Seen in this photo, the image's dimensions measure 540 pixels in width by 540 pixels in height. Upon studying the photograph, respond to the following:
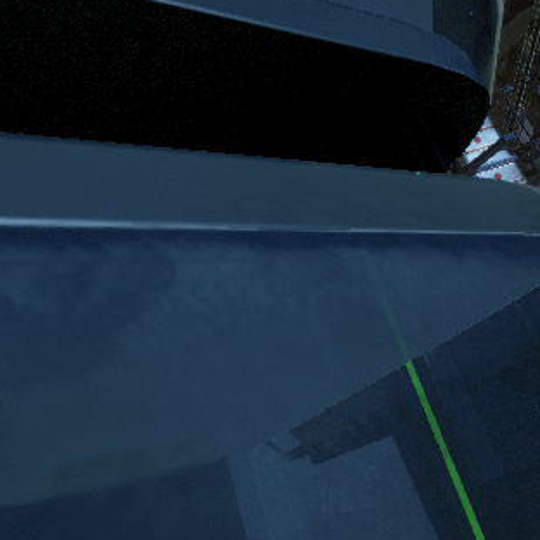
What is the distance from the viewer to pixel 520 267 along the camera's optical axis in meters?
1.35

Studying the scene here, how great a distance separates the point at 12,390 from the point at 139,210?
653 millimetres

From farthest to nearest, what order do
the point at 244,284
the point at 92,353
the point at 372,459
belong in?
1. the point at 372,459
2. the point at 92,353
3. the point at 244,284

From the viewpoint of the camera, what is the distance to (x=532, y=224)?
3.88 feet

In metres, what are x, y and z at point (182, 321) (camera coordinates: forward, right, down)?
(1.03, -0.17, 0.10)

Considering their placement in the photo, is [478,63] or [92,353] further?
[478,63]

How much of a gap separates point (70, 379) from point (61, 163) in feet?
2.11

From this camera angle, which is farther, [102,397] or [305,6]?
[102,397]

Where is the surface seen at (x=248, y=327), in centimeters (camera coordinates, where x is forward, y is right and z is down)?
(119, -5, 12)

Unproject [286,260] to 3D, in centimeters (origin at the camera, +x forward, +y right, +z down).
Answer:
(91, 2, -2)

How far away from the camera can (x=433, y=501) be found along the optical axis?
821 cm

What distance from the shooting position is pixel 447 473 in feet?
27.3

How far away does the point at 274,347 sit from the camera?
1388 millimetres

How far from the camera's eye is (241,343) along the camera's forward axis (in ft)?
4.19

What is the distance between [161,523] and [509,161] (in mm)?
9070

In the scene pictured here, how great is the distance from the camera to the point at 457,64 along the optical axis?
4.61ft

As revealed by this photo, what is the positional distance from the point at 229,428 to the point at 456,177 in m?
1.67

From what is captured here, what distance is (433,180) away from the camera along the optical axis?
3.52 ft

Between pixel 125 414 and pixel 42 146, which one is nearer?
pixel 42 146

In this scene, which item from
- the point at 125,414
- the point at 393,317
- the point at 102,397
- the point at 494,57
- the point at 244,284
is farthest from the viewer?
the point at 494,57

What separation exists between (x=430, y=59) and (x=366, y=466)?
7.36 m

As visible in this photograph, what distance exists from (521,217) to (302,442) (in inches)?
268

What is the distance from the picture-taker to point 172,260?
79cm
